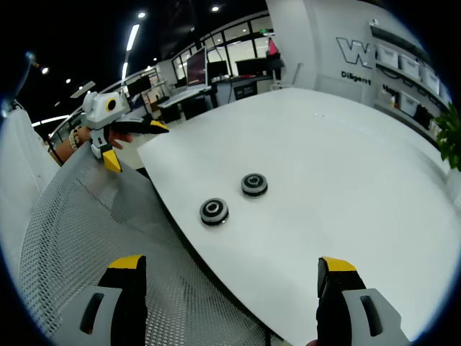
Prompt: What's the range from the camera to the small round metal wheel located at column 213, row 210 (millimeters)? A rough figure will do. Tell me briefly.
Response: About 211 millimeters from the camera.

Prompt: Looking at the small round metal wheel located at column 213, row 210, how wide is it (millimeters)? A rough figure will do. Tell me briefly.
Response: Maybe 39 millimeters.

